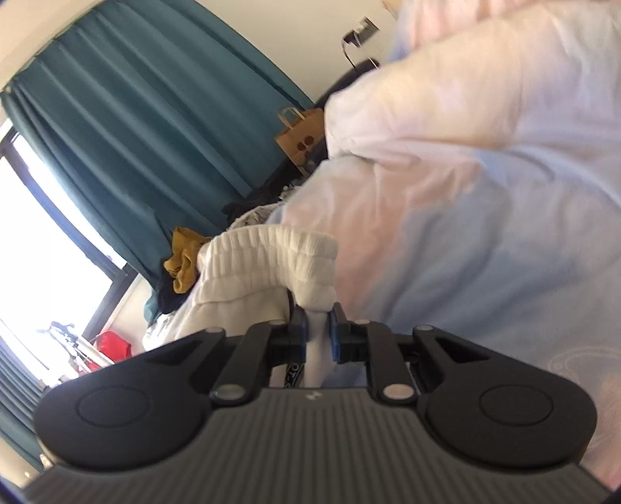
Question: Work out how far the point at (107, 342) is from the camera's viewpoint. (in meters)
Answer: 1.140

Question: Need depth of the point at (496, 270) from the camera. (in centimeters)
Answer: 15.2

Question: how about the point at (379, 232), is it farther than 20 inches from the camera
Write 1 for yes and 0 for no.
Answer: 0

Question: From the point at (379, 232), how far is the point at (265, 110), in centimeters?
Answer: 161.6

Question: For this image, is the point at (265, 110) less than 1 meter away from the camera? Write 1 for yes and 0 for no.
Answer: 0

